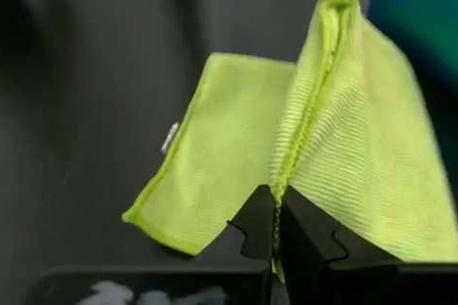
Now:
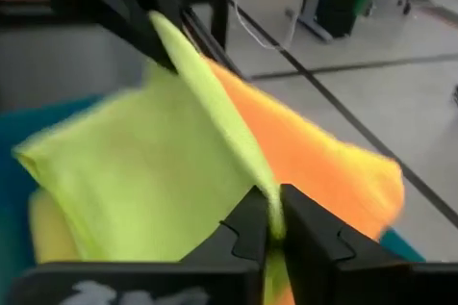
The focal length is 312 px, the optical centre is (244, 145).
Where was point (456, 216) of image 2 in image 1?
out of view
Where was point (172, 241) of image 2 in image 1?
out of view
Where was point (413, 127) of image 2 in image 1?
out of view
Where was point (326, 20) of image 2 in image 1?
out of view
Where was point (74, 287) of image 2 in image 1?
on the gripper
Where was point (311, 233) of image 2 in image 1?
on the gripper
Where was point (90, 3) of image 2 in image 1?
out of view
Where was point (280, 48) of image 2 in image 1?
out of view
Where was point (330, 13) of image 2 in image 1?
out of view
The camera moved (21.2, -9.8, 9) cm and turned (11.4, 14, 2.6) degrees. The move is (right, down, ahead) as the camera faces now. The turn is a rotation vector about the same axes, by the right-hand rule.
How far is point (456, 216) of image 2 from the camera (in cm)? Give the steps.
Same point in image 1: out of view, so can't triangulate
Estimated depth ≈ 139.7 cm
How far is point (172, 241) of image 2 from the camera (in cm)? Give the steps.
Same point in image 1: out of view, so can't triangulate
Estimated depth ≈ 14.5 cm
